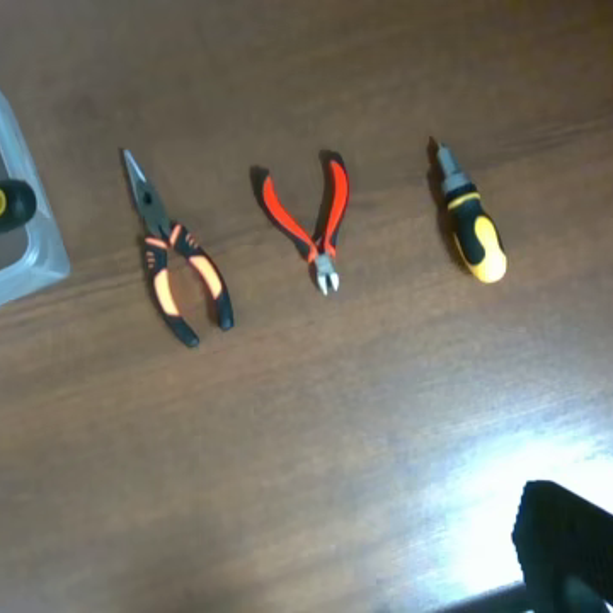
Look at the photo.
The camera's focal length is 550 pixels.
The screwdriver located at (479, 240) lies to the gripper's right.
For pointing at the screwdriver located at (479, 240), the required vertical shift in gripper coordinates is down.
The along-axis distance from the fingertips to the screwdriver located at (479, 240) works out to 32.9 centimeters.
